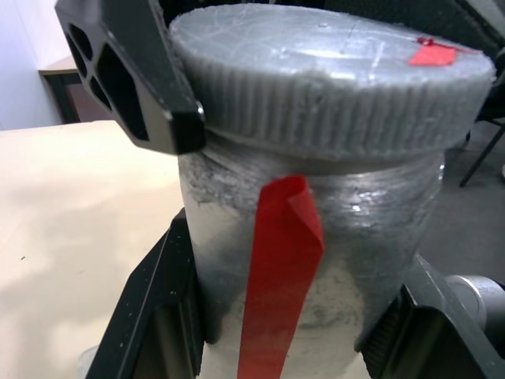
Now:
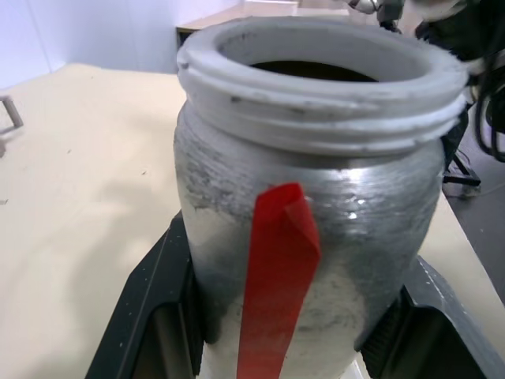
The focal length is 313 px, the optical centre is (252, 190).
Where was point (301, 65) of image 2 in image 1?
out of view
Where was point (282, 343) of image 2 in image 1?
on the gripper
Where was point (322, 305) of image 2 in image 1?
moved
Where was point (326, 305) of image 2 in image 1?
moved
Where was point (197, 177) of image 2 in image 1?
moved
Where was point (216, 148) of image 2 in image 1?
moved
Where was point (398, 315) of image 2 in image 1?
on the gripper
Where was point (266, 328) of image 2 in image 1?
on the gripper
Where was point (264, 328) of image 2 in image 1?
on the gripper
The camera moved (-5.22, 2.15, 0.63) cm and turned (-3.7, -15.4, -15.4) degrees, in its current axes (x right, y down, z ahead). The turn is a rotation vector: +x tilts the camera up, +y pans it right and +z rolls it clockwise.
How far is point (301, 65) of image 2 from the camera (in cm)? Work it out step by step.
Match in image 1: out of view, so can't triangulate
Depth ≈ 6.7 cm
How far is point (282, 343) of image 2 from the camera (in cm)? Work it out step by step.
Match in image 1: it moves with the camera, so can't triangulate
Depth ≈ 6.1 cm
